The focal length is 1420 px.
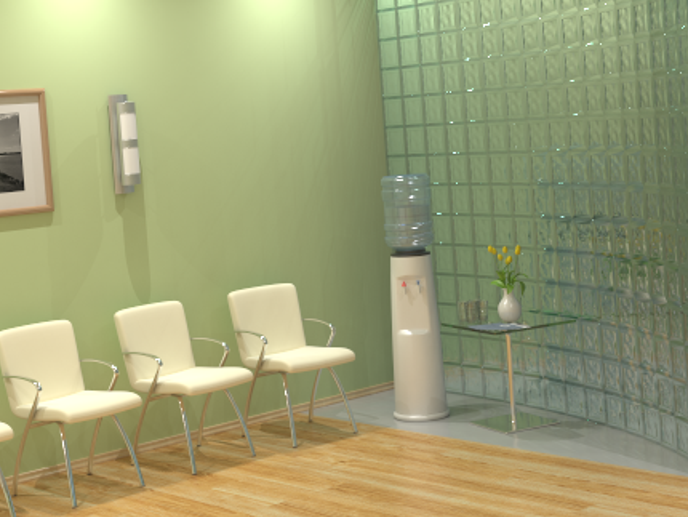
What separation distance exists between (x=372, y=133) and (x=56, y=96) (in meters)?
2.48

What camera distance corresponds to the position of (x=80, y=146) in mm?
8131

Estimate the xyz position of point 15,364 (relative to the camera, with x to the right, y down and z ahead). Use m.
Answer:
(-1.77, 0.56, 7.64)

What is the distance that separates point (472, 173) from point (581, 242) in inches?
43.1

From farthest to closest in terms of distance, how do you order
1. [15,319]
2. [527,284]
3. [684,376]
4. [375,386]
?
1. [375,386]
2. [527,284]
3. [15,319]
4. [684,376]

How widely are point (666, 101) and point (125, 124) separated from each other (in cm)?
306

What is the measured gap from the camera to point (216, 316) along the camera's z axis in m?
8.83

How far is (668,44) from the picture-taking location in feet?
23.4

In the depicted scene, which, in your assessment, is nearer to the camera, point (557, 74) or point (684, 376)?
point (684, 376)

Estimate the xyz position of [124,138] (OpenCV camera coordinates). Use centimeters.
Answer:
(-128, -70, 818)

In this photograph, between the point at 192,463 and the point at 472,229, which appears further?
the point at 472,229

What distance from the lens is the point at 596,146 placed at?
808 centimetres

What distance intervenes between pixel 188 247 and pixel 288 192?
877 mm

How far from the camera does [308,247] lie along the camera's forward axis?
932 centimetres

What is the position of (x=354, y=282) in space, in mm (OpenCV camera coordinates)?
(69, 159, 9615)

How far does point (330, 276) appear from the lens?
9468mm

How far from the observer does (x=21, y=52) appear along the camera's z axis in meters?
7.85

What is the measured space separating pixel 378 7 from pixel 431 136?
1.00m

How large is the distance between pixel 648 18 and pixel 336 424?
318cm

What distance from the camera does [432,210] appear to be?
9.49 m

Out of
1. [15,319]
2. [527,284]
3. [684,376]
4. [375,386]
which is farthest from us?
[375,386]

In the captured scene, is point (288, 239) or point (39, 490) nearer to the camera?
point (39, 490)

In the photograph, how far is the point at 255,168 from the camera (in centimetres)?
901
